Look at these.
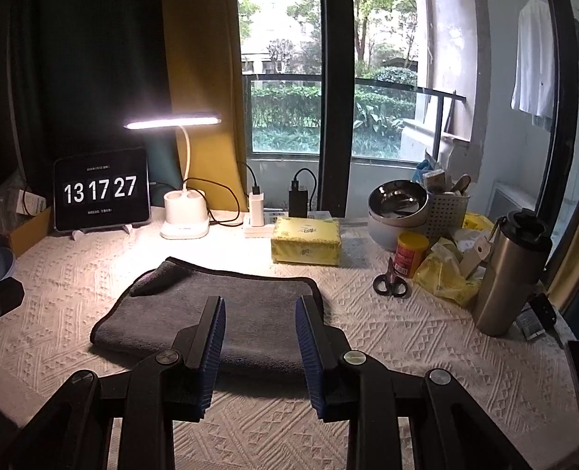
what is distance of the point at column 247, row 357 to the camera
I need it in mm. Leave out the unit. 294
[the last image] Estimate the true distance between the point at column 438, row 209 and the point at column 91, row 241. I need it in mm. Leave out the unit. 726
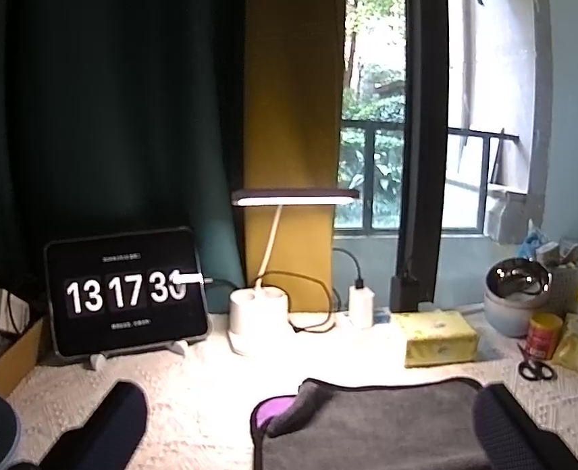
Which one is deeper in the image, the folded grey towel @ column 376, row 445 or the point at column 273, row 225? point at column 273, row 225
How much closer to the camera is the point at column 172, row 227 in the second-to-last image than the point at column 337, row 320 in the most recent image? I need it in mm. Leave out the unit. 110
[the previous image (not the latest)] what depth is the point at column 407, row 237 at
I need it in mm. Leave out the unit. 466
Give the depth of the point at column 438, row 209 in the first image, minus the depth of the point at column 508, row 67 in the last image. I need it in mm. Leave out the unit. -1760
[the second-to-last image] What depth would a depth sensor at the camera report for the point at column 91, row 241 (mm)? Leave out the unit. 519
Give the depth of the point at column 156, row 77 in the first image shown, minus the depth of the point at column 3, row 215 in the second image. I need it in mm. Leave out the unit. -99
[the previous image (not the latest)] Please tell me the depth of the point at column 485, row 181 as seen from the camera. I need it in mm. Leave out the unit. 1966
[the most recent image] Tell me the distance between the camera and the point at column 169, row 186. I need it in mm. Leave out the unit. 640
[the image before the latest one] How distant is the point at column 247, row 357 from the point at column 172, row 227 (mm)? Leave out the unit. 387
